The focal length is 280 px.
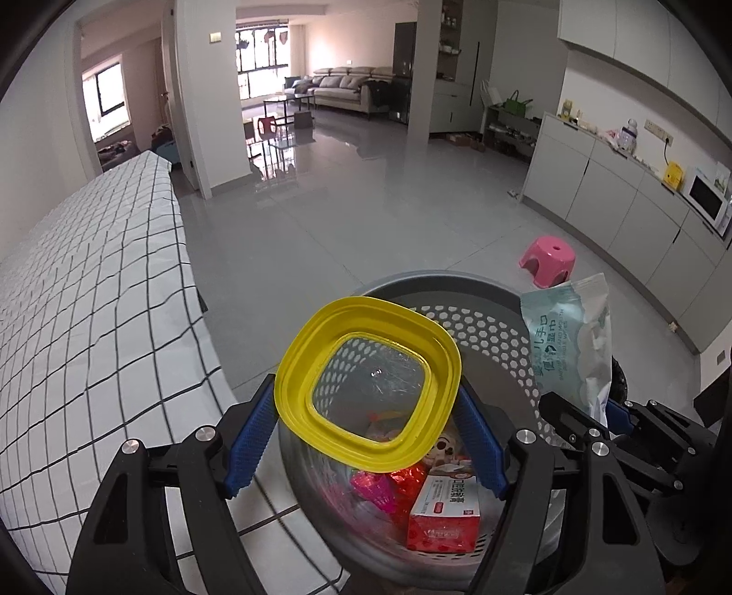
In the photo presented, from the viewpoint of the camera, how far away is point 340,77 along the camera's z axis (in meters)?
3.986

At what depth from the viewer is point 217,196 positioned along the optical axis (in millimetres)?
1883

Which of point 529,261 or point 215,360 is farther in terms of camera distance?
point 529,261

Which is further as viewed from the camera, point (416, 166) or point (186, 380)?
point (416, 166)

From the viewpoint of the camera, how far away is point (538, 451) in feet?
0.201

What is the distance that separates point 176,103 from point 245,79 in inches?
171.90

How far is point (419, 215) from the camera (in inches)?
66.45

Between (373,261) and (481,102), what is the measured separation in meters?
3.281

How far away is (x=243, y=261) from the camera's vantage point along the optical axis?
1.352 metres

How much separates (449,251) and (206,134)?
6.157 ft

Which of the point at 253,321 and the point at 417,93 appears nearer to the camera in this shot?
the point at 253,321

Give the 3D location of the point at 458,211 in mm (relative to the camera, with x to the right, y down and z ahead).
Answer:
(624, -642, 1756)

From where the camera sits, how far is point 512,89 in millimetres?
2365

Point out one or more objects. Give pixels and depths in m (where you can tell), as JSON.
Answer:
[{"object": "red-and-white carton", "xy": [446, 512], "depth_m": 0.157}, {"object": "table", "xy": [91, 293]}, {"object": "grey tiled floor", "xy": [366, 229], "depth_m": 1.563}, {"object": "pink wrapper", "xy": [370, 489]}, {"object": "yellow lid", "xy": [368, 384]}, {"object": "grey perforated basket", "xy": [485, 329], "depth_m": 0.282}]

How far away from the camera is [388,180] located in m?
2.035

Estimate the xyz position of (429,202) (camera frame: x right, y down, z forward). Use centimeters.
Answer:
(43.3, -71.7, 181.4)

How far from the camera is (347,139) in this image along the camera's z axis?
111.61 inches

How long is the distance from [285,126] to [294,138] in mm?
835
